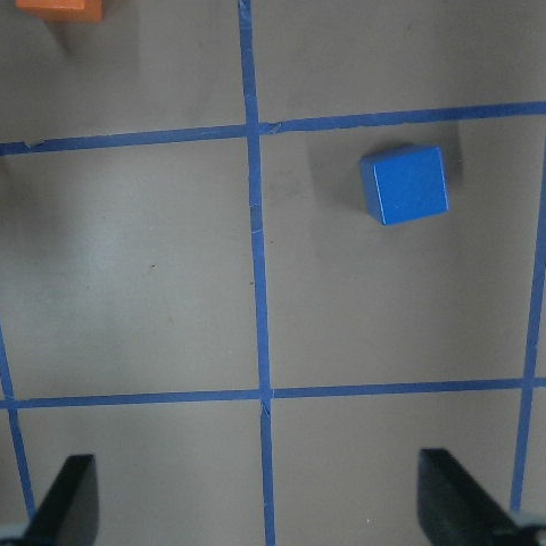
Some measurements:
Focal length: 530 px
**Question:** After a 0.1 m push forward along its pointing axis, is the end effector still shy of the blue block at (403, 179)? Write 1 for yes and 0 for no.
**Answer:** 1

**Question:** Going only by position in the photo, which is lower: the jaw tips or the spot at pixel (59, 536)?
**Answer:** The spot at pixel (59, 536) is lower in the photo.

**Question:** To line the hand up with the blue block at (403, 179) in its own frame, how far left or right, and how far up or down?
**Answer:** Move 123 mm right and 104 mm up.

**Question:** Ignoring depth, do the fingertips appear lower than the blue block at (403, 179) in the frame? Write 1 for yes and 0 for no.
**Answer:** 1.

